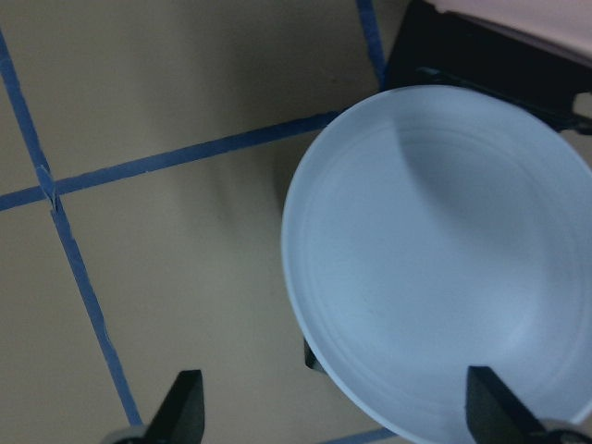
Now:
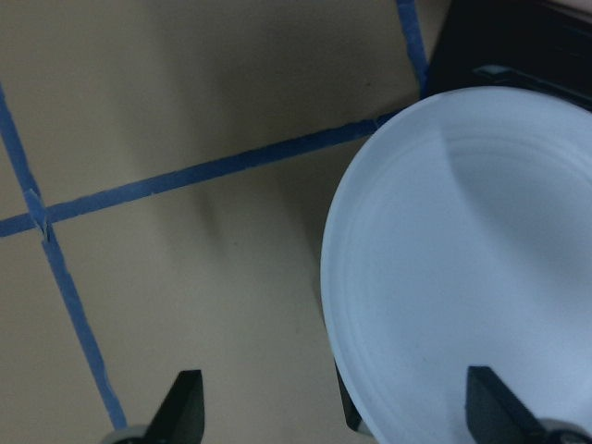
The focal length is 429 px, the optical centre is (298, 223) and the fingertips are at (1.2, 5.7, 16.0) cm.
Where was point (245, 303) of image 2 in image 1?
[227, 270]
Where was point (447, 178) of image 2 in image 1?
[398, 162]
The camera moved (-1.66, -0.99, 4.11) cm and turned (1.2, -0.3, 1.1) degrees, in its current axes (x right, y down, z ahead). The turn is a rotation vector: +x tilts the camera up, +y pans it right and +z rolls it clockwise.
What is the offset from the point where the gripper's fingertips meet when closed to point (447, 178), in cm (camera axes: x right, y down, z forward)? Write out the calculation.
Match in image 1: (398, 162)
Lens distortion: small
With the camera's turn undone = (398, 162) rotated by (-1.2, 0.3, -1.1) degrees = (399, 169)
Disparity in x = 399 - 447 = -48 px
Pixels from centre = 399 - 298 = 101 px
Depth = (focal length * move right - pixels from centre * move ahead) / disparity = (429 * (-1.66) - 101 * 4.11) / (-48) = (-712.14 - 415.11) / (-48) = -1127.25 / (-48) = 23.5 cm
Right of the camera = (x - centre x) * depth / focal length = (447 - 298) * 23.5 / 429 = 8.2 cm
Down from the camera = (y - centre y) * depth / focal length = (178 - 223) * 23.5 / 429 = -2.5 cm
Offset = (right, down, depth) - fingertips = (8.2, -2.5, 23.5) - (1.2, 5.7, 16.0) = (7.0, -8.2, 7.5) cm
Would the fingertips close on that exact spot? no
